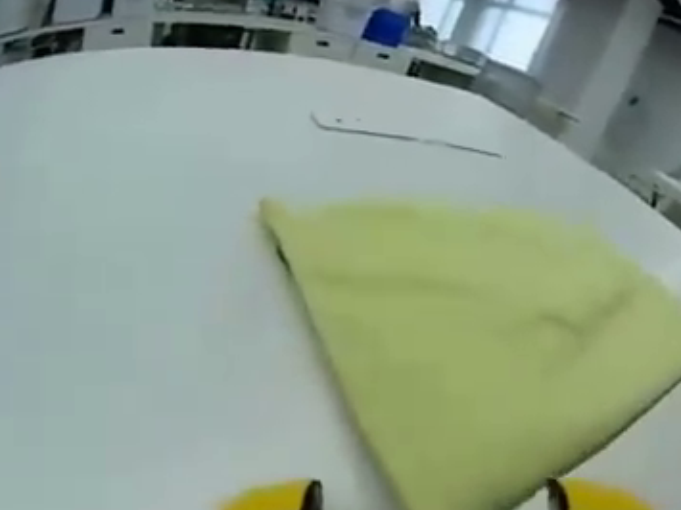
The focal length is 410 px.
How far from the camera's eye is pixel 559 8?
166.59 inches

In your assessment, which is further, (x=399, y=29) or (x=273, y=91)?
(x=399, y=29)

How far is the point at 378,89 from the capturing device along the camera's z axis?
0.764 metres

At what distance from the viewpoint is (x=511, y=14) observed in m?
4.910

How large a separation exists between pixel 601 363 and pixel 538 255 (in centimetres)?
11.8

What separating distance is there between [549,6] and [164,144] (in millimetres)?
6054

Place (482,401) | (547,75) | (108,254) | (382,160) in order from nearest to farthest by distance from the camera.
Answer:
(482,401) < (108,254) < (382,160) < (547,75)

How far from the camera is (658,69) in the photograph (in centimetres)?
351.5

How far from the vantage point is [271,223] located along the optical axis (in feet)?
0.811

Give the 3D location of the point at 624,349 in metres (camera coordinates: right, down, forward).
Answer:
(0.194, 0.062, 0.224)

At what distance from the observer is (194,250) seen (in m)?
0.219

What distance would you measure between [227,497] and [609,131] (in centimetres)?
554.9

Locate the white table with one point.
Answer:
(48, 344)

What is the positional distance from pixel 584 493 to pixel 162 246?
0.744 feet

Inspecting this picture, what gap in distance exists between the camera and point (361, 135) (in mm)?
467

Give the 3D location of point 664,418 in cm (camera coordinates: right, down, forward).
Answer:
(19.6, 9.7, 17.4)

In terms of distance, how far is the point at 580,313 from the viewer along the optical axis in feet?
0.814
